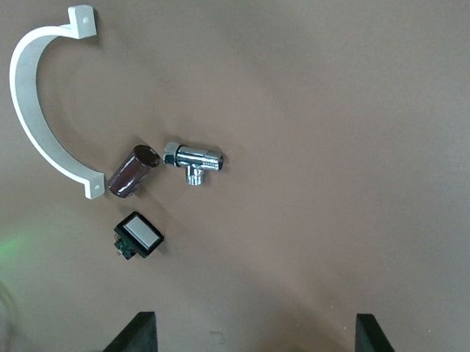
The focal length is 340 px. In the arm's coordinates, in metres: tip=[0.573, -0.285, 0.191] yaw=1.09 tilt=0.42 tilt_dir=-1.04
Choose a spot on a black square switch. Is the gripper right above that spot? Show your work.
Black square switch: pixel (139, 235)
Where the gripper would land: (311, 183)
Error right in the picture ≈ -0.198 m
Error up in the picture ≈ -0.074 m
Picture right, in the arm's axes = (cos(yaw), sin(yaw)) = (cos(1.09), sin(1.09)) = (0.462, 0.887)
Picture up, in the arm's axes = (-sin(yaw), cos(yaw)) = (-0.887, 0.462)
Move = error right * picture right + error up * picture up = -0.198 * (0.462, 0.887) + (-0.074) * (-0.887, 0.462) = (-0.026, -0.210) m
New position = tip + move = (0.573, -0.285) + (-0.026, -0.210) = (0.547, -0.495) m
Distance to move = sqrt((-0.026)^2 + (-0.210)^2) = 0.212 m
Lined up (within 0.02 m)? 0.212 >= 0.02, so no
